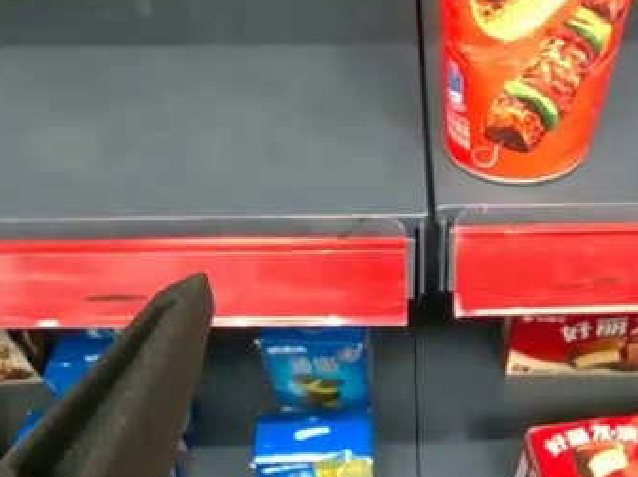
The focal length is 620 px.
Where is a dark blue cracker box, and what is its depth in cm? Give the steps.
Location: (313, 449)
Endpoints: (254, 468), (371, 463)
Apparent span = sqrt((371 - 254)^2 + (468 - 463)^2) = 117 px
Physical span ≈ 9.7 cm
Depth = focal length * physical span / apparent span = 620 * 9.7 / 117 = 51.4 cm
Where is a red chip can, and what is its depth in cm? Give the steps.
Location: (532, 25)
Endpoints: (443, 79), (608, 79)
Apparent span = 608 - 443 = 165 px
Physical span ≈ 6.5 cm
Depth = focal length * physical span / apparent span = 620 * 6.5 / 165 = 24.4 cm
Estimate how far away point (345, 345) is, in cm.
56.8
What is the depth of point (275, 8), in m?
0.37
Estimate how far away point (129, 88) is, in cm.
32.5
